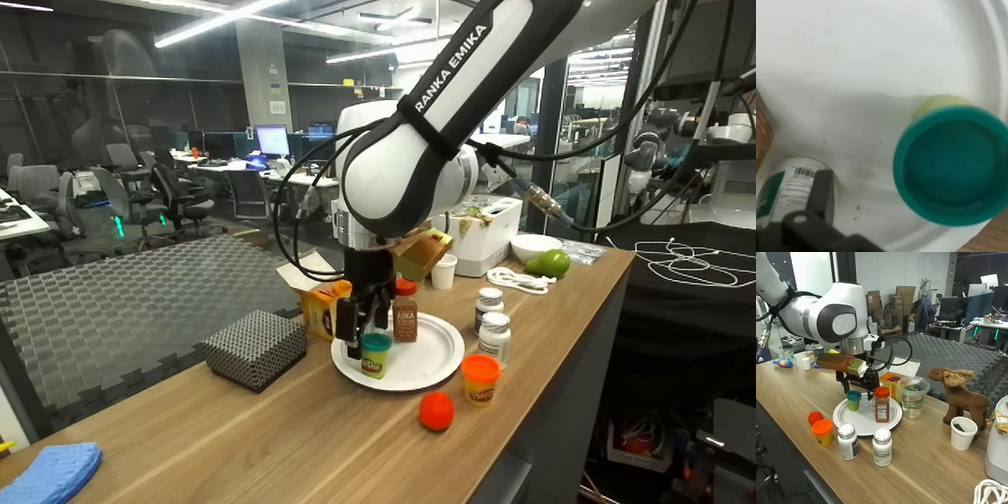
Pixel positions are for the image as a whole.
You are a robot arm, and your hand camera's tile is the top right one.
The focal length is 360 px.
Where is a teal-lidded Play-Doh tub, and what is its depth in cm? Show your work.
Position in the image: (959, 166)
Opposite edges: (925, 219), (990, 113)
Span in the image = sqrt((990 - 925)**2 + (219 - 113)**2) = 124 px
Actual span ~ 5.0 cm
Depth = focal length * actual span / span in the image = 360 * 5.0 / 124 = 14.5 cm
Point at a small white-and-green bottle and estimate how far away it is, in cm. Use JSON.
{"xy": [786, 190], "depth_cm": 16.0}
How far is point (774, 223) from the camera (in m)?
0.122
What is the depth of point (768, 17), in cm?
17.3
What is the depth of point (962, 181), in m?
0.152
